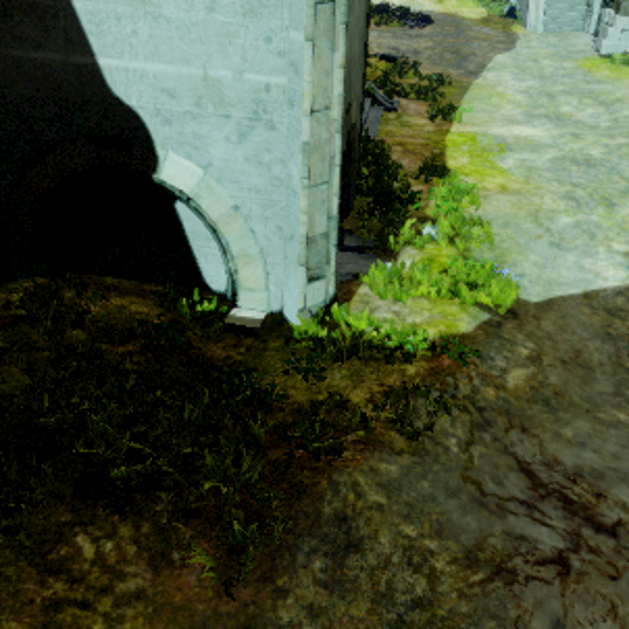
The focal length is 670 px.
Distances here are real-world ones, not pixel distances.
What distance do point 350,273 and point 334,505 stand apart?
4992mm

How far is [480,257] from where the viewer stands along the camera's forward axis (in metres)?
11.5

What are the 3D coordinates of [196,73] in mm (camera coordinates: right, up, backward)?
(-1288, 2696, -7724)

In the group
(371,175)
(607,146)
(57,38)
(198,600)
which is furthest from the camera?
(607,146)

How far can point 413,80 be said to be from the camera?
20.5 metres

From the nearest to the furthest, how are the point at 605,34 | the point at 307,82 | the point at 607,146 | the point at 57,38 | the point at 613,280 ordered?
the point at 307,82
the point at 57,38
the point at 613,280
the point at 607,146
the point at 605,34

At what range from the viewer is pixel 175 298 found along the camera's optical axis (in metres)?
8.82

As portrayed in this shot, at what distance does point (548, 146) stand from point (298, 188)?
942 centimetres

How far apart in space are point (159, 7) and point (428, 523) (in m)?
6.19

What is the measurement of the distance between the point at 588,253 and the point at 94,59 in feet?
27.2

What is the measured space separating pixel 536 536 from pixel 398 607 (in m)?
1.74

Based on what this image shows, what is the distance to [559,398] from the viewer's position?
8565 millimetres

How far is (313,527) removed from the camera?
22.0 ft

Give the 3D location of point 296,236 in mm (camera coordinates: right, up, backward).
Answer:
(-186, 967, -8442)

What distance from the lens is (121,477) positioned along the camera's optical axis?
265 inches

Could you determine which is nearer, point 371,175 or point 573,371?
point 573,371

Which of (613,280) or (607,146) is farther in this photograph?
(607,146)

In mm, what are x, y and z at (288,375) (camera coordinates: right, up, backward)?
(-290, -777, -8314)

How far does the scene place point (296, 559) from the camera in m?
6.49

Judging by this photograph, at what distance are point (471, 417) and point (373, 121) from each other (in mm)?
10750

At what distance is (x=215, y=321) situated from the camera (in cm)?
881

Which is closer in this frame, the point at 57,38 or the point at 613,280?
the point at 57,38

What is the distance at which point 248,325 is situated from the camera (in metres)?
8.82
